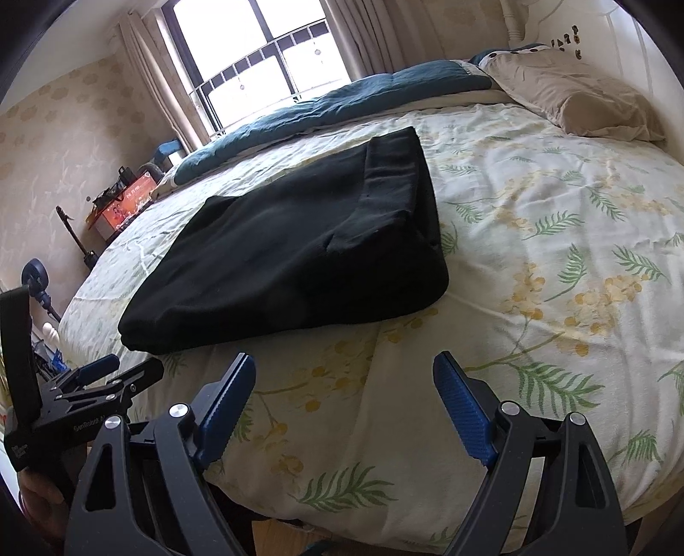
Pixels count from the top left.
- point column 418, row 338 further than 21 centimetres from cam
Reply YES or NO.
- NO
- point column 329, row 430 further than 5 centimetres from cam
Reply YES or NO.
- YES
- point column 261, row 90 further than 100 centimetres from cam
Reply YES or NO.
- YES
